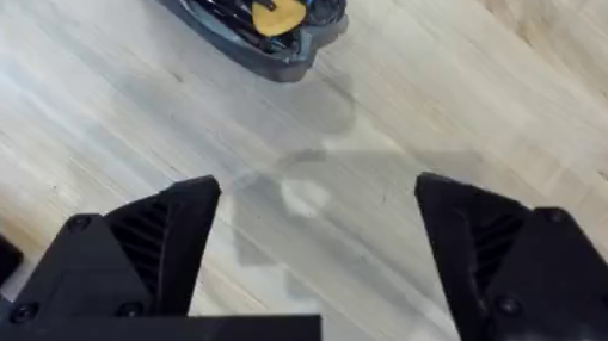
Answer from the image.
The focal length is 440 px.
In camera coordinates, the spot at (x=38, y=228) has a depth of 14.7 in.
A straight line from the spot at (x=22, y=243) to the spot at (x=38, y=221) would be 0.9 in long.
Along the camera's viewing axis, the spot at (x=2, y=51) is 14.3 in out.
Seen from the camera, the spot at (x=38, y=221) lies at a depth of 14.7 in.
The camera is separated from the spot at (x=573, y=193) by 14.8 in.
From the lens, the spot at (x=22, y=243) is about 14.8 in away.
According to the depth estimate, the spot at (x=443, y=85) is 14.5 in from the camera.
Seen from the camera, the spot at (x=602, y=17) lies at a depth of 14.4 in.
